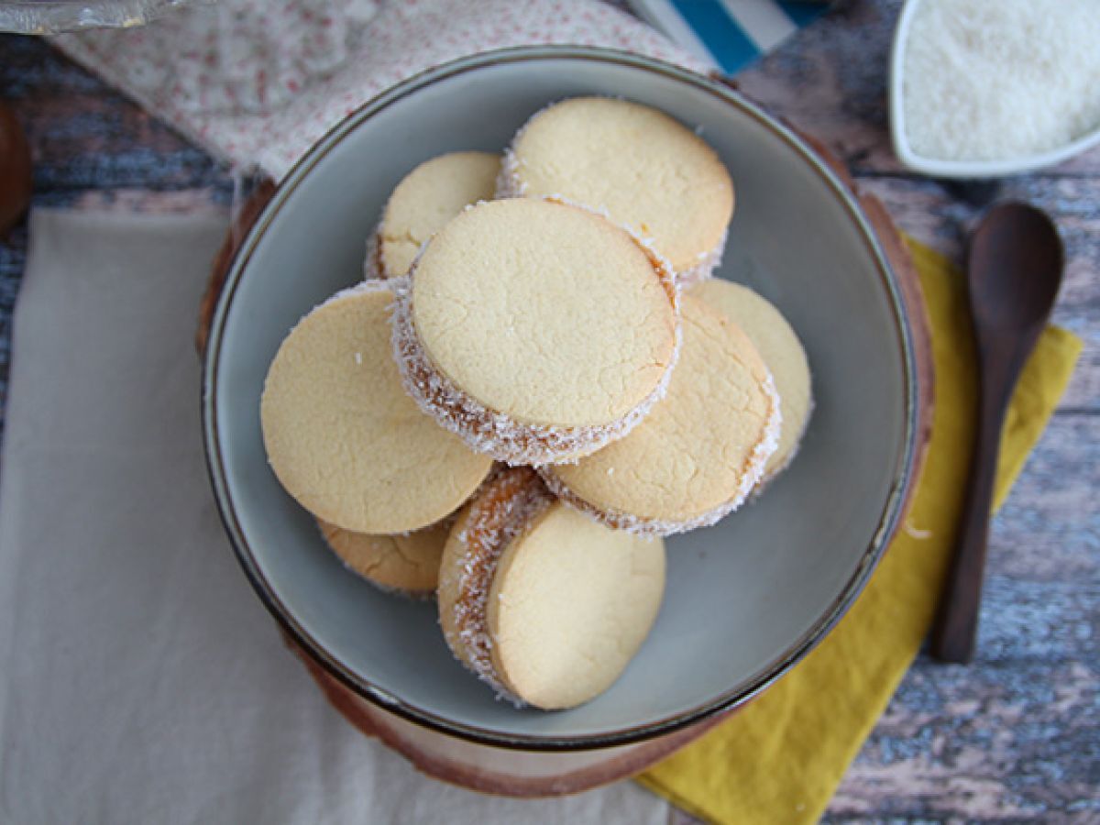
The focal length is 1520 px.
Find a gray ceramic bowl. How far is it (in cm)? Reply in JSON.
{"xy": [714, 570], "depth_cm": 37.3}
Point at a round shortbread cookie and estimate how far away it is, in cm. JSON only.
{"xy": [537, 330], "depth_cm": 31.4}
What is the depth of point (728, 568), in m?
0.371
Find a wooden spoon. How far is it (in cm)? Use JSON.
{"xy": [1001, 358], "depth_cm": 41.1}
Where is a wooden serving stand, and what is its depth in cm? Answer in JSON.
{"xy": [565, 763], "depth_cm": 37.6}
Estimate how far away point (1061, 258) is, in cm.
41.7
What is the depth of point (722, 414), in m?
0.338
